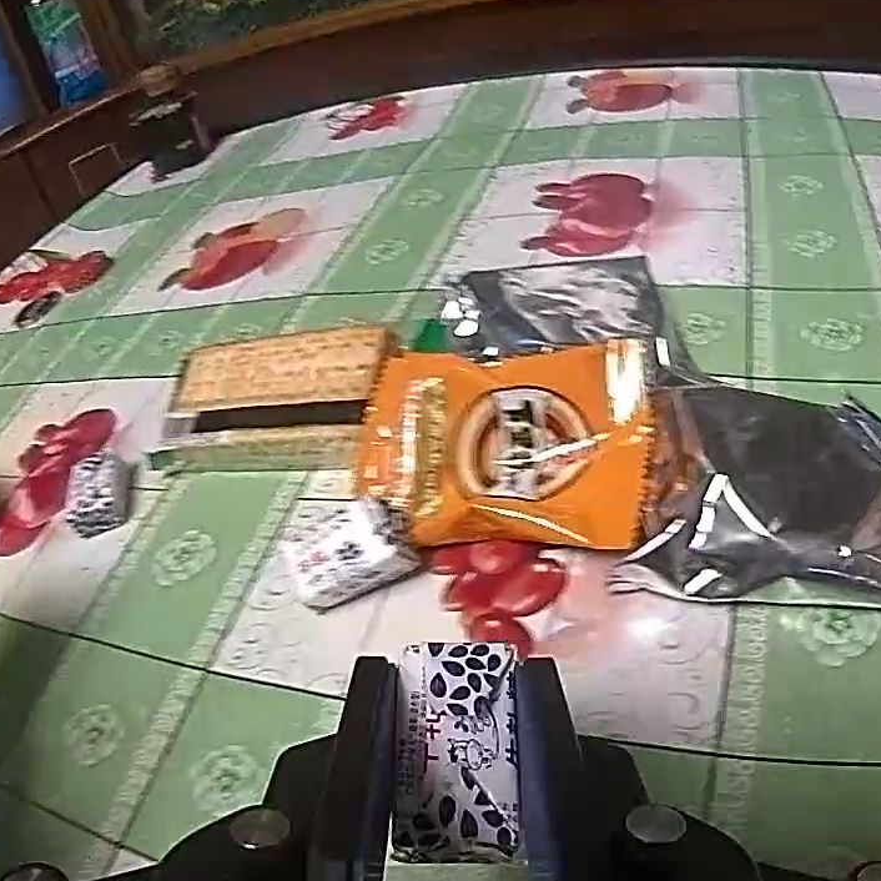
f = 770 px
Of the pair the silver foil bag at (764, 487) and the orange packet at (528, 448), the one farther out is the orange packet.
